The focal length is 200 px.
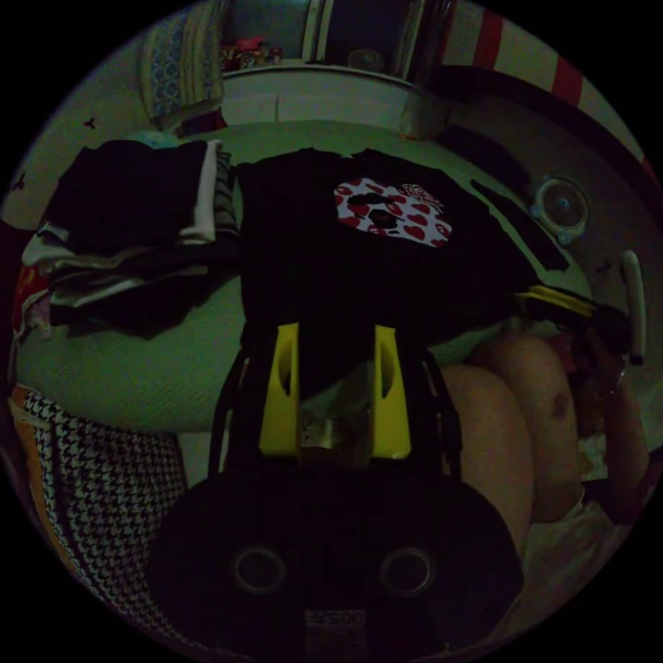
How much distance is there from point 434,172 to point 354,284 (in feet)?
2.423

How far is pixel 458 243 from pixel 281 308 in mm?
453

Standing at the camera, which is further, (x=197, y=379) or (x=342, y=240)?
(x=342, y=240)

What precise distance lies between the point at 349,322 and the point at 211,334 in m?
0.225

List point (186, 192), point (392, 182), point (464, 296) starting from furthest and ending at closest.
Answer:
point (392, 182), point (464, 296), point (186, 192)

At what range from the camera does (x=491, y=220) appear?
1.533 feet

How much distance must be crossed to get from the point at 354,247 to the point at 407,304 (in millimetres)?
152

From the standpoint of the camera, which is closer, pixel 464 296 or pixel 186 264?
pixel 186 264

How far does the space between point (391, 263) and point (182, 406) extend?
0.455 meters

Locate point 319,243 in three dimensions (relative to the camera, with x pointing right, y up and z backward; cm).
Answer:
(-2.4, 17.1, -36.8)

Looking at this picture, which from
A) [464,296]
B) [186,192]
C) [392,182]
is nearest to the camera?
[186,192]

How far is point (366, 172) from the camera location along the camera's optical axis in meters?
0.542

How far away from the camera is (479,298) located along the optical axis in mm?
353

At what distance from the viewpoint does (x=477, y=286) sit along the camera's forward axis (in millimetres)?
365

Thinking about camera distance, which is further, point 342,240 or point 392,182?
point 392,182

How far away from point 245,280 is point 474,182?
1093 mm

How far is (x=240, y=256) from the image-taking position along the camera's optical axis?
0.321 m

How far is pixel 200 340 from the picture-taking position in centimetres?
28.9

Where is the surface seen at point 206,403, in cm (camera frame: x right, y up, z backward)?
(-20.5, -11.4, -27.8)

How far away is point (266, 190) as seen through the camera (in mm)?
433

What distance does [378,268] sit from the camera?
13.95 inches

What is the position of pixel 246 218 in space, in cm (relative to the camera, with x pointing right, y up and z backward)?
(-18.6, 24.8, -37.9)

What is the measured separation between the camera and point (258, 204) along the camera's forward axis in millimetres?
404
